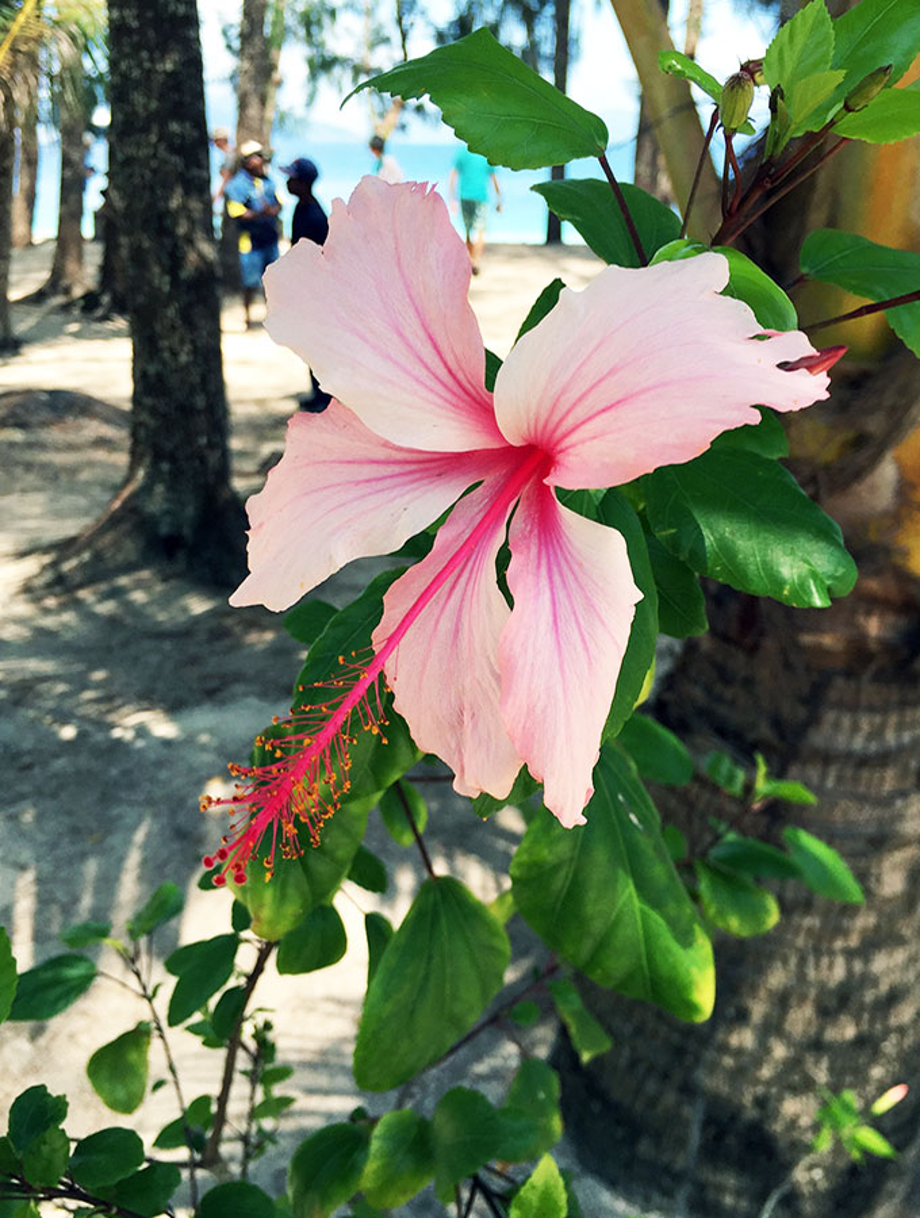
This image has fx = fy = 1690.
Prompt: Compute the depth of the pink hibiscus flower at <514, 459> in camera coordinates. Use a full sentence.
Response: The z-distance from the camera to the pink hibiscus flower at <514, 459> is 40.9 cm.

Prompt: Give an estimate of the overall length of the pink hibiscus flower at <514, 459>. Use a full sentence.
Response: The longest visible dimension of the pink hibiscus flower at <514, 459> is 16.1 cm.

